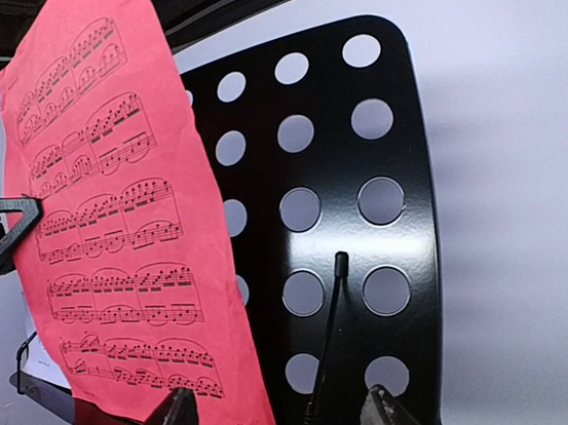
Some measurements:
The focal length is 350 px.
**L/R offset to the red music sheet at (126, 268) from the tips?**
Measured left/right from the fingertips, the red music sheet at (126, 268) sits 84 mm to the left.

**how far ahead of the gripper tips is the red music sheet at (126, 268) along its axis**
To be level with the red music sheet at (126, 268), the gripper must still advance 93 mm.

